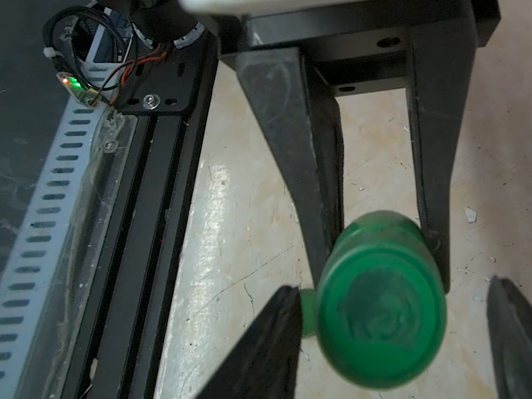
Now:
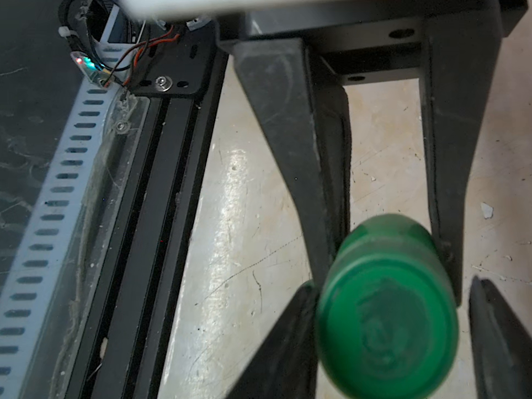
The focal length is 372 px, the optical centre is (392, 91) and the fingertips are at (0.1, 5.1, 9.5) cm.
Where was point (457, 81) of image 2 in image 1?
[439, 80]
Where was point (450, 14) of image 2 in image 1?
[430, 23]
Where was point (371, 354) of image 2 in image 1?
[366, 336]
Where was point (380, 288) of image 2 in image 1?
[374, 274]
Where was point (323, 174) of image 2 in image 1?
[319, 171]
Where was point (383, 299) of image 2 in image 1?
[376, 284]
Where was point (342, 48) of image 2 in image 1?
[334, 58]
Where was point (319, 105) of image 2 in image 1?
[315, 109]
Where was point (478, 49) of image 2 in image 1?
[456, 50]
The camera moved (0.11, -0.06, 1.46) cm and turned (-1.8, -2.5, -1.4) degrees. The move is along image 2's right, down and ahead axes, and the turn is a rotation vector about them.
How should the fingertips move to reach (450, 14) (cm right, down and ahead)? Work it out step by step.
Same point in image 1: (430, 23)
Lens distortion: small
With the camera's turn undone = (430, 23) rotated by (1.8, 2.5, 1.4) degrees = (449, 12)
Disparity in y = 12 − 14 = -2 px, too small to triangulate
Depth by eye ≈ 9.2 cm
Right of the camera = (x − centre x) × depth ÷ focal length = (450 − 392) × 9.2 ÷ 372 = 1.4 cm
Down from the camera = (y − centre y) × depth ÷ focal length = (14 − 91) × 9.2 ÷ 372 = -1.9 cm
From the fingertips = (right, down, depth) − fingertips = (1.4, -1.9, 9.2) − (0.1, 5.1, 9.5) = (1.3, -7.0, -0.3) cm
Would closing now pinch that exact spot? no
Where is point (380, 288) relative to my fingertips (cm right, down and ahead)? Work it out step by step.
Same point in image 1: (374, 274)
Lens distortion: small
With the camera's turn undone = (374, 274) rotated by (1.8, 2.5, 1.4) degrees = (386, 259)
Disparity in y = 259 − 288 = -29 px
Pixels from centre = 259 − 91 = 168 px
Depth = (focal length × move down − pixels from centre × move ahead) ÷ disparity = (372 × (-0.06) − 168 × 1.46) ÷ (-29) = (-22.32 − 245.28) ÷ (-29) = -267.6 ÷ (-29) = 9.2 cm
Right of the camera ≈ -0.3 cm
Down from the camera ≈ 4.6 cm
From the fingertips = (right, down, depth) − fingertips = (-0.3, 4.6, 9.2) − (0.1, 5.1, 9.5) = (-0.4, -0.5, -0.3) cm
Would closing now pinch that exact spot? yes
